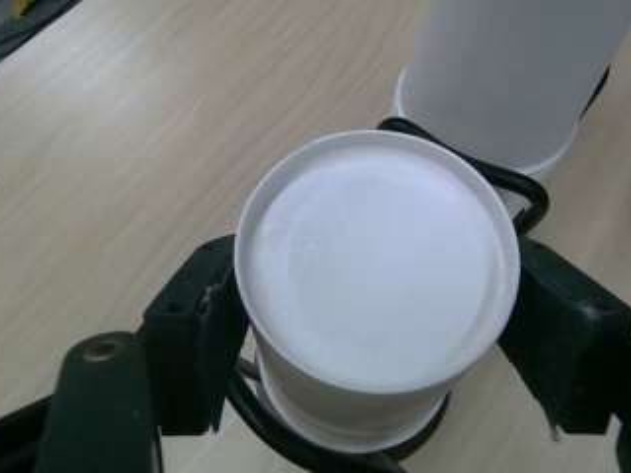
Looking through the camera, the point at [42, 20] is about 133.7 centimetres away.
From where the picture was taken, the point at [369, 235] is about 8.3 centimetres away.
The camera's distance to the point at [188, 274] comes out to 8.2 centimetres.
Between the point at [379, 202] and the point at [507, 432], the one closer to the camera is the point at [379, 202].
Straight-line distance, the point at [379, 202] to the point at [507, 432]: 19.7 centimetres.
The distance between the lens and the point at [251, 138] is 31.0 centimetres.
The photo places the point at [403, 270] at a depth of 8.0 centimetres.
